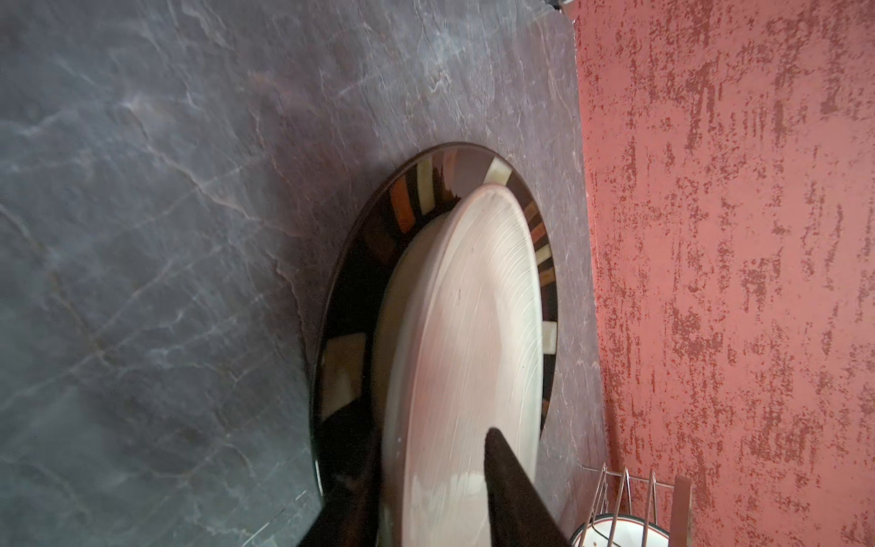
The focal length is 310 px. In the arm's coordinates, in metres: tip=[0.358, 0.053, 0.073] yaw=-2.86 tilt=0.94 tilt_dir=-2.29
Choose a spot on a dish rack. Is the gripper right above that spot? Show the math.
Dish rack: at (681, 523)
Where the gripper would land: (352, 410)
Gap right in the picture ≈ 0.322 m
Gap up in the picture ≈ -0.189 m
Picture right, in the arm's axes = (cos(yaw), sin(yaw)) = (cos(-2.86), sin(-2.86)) = (-0.961, -0.278)
Picture up, in the arm's axes = (-sin(yaw), cos(yaw)) = (0.278, -0.961)
Move = gap right * picture right + gap up * picture up = 0.322 * (-0.961, -0.278) + (-0.189) * (0.278, -0.961) = (-0.362, 0.092) m
New position = tip + move = (0.358, 0.053) + (-0.362, 0.092) = (-0.004, 0.145) m
Distance to move = sqrt((-0.362)^2 + 0.092^2) = 0.374 m
Lined up (within 0.02 m)? 0.374 >= 0.02, so no
